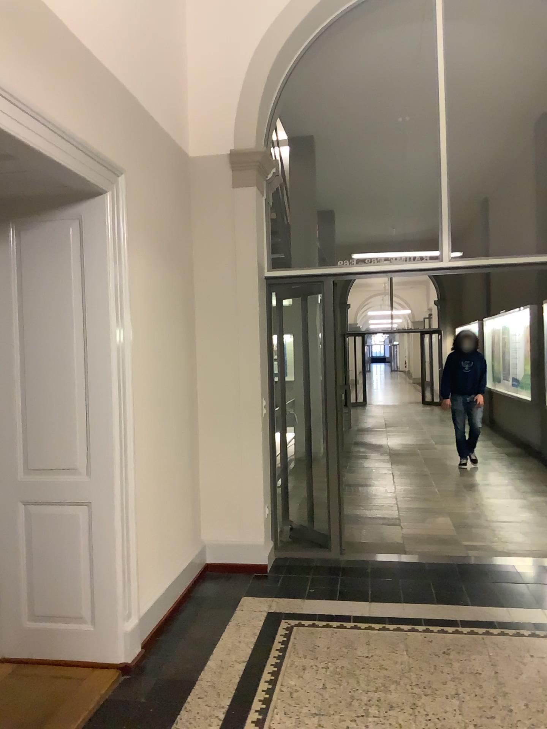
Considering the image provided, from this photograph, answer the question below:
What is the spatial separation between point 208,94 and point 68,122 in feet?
6.94

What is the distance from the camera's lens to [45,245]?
3.02 metres

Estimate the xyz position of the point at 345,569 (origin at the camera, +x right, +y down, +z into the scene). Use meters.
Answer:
(0.51, 1.51, 4.29)

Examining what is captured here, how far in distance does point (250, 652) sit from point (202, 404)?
1802 millimetres

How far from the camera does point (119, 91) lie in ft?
10.4

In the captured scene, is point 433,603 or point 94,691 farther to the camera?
point 433,603

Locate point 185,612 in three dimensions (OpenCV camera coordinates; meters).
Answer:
(-0.53, 1.54, 3.66)

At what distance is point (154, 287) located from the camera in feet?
11.7

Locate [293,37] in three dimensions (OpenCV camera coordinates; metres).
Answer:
(0.15, -2.27, 4.31)

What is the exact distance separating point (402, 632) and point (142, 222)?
8.81 feet

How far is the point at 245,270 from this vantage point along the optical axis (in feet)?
14.2

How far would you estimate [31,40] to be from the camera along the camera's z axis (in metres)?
2.32

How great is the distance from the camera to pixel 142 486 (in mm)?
3312

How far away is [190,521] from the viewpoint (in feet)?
14.2

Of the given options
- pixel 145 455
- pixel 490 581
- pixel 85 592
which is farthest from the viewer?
pixel 490 581

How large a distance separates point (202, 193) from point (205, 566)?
272 centimetres

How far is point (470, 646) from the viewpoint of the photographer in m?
3.14

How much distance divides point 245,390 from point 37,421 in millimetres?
1624

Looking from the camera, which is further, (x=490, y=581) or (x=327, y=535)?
(x=327, y=535)

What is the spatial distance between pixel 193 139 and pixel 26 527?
2.89m

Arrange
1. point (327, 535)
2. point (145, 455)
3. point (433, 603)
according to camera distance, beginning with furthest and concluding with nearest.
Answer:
1. point (327, 535)
2. point (433, 603)
3. point (145, 455)

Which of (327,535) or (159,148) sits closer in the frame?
(159,148)

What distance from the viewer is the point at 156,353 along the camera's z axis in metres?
3.58
